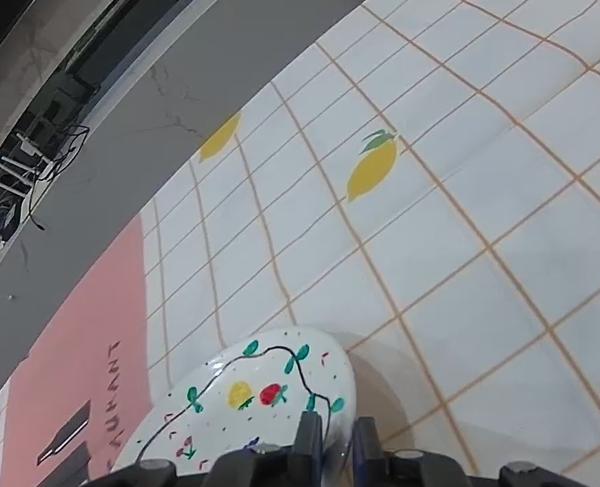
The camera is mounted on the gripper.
(1) Quick one: depth of the white lemon-print checked cloth @ (x=553, y=201)? Tell me briefly.
Solution: Roughly 19.2cm from the viewpoint.
(2) Give me the range from the camera to point (x=96, y=179). Tell me briefly.
Solution: The camera is 138.8cm from point (x=96, y=179).
(3) Compute the depth of point (x=323, y=352) in camera coordinates. Tell me briefly.
Solution: 17.7cm or so.
(4) Point (x=544, y=310) is how far from the camera? Tell me briefly.
Solution: Point (x=544, y=310) sits about 17.2cm away.
